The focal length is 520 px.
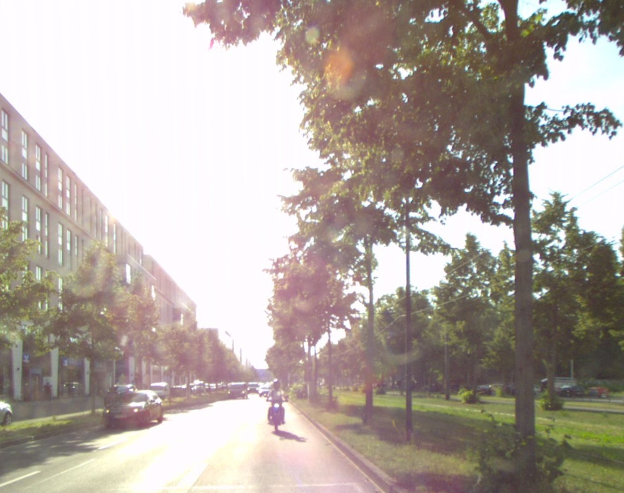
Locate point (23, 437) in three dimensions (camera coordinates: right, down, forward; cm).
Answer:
(-918, 585, 1464)

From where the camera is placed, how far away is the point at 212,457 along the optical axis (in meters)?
10.9

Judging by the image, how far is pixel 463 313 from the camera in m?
34.7

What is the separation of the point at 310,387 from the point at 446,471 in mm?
30373

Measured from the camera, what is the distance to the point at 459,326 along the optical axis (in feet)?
112

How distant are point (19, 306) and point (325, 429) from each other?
32.8 ft

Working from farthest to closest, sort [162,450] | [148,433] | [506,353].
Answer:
[506,353], [148,433], [162,450]

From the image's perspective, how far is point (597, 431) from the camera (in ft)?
51.9

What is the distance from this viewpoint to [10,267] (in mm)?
14899

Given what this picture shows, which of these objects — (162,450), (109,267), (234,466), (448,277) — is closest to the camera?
(234,466)

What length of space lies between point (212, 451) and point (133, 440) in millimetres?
4475

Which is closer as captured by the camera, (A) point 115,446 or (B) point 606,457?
(B) point 606,457

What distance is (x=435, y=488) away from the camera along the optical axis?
679 cm

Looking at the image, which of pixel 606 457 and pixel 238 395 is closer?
pixel 606 457

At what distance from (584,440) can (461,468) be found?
661 cm

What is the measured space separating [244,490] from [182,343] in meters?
37.1

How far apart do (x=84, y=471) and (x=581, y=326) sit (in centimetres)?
3954

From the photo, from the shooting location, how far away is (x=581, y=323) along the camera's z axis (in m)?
40.3

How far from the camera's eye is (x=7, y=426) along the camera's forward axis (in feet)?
56.4

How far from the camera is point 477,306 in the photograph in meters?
35.1

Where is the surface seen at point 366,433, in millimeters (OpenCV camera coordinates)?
(1555, 5323, 14167)

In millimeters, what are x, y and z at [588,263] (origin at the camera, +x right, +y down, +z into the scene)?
(12886, 1100, 26262)

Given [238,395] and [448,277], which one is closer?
[448,277]
